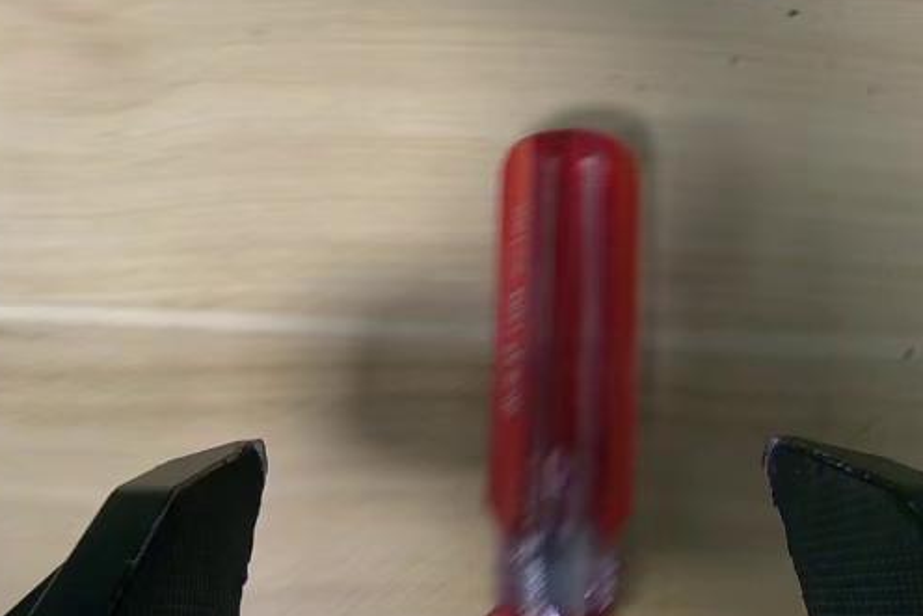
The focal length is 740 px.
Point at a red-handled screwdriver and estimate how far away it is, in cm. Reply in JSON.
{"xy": [562, 386], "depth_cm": 12.1}
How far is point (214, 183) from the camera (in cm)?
13.9
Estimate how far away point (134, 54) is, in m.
0.142
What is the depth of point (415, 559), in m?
0.128
